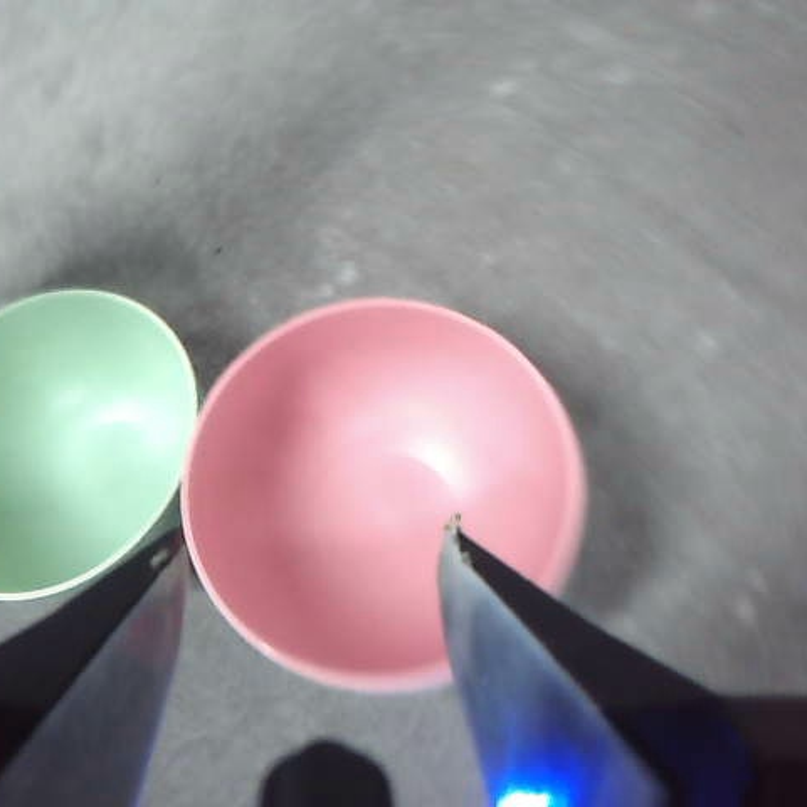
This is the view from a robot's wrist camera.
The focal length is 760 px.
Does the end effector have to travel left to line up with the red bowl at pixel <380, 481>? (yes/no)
No.
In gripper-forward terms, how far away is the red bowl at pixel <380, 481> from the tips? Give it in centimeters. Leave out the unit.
21.0
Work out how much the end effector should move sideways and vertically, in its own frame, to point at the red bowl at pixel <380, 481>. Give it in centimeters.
right by 3.2 and down by 9.5
